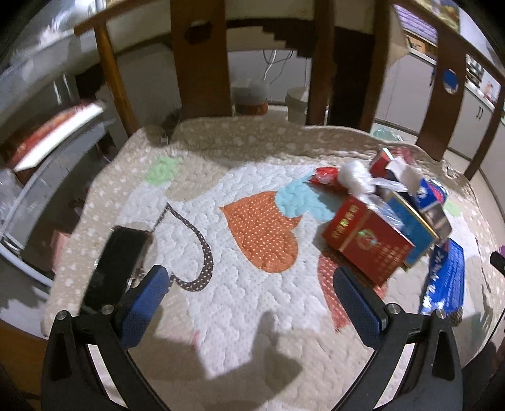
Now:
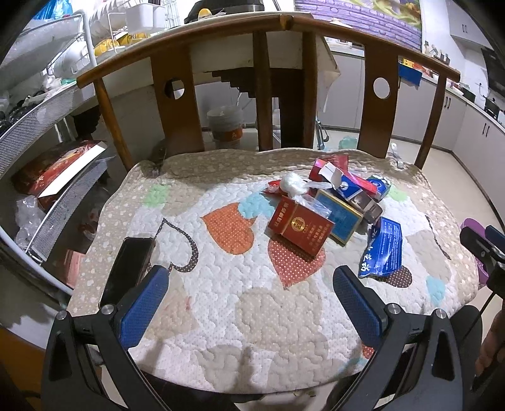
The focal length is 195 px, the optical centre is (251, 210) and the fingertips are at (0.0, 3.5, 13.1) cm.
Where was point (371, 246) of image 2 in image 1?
[436, 275]
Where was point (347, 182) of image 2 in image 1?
[426, 188]
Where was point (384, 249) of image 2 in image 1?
[448, 280]
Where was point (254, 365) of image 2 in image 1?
out of view
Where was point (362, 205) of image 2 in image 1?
[434, 220]
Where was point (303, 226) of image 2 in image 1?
[373, 243]
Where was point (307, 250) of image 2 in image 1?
[372, 277]
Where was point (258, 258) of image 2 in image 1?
[303, 282]
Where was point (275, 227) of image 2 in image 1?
[333, 238]
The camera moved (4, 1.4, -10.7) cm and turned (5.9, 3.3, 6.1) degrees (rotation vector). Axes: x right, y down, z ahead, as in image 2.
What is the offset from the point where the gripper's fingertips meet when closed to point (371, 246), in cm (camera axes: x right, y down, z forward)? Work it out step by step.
In image 1: (436, 275)
Lens distortion: too large to triangulate
Depth by eye ≈ 25.6 cm
Right of the camera ≈ 18.5 cm
Down from the camera ≈ 5.6 cm
From the fingertips = (right, down, depth) − fingertips = (18.5, 5.6, 25.6) − (0.0, 3.5, 13.1) = (18.5, 2.1, 12.5) cm
If I closed now, would that point be between the fingertips? no
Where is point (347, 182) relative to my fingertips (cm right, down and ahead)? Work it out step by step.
In image 1: (426, 188)
Lens distortion: too large to triangulate
Depth by eye ≈ 27.9 cm
Right of the camera ≈ 15.3 cm
Down from the camera ≈ -4.5 cm
From the fingertips = (right, down, depth) − fingertips = (15.3, -4.5, 27.9) − (0.0, 3.5, 13.1) = (15.3, -8.0, 14.8) cm
If I closed now, would that point be between the fingertips? no
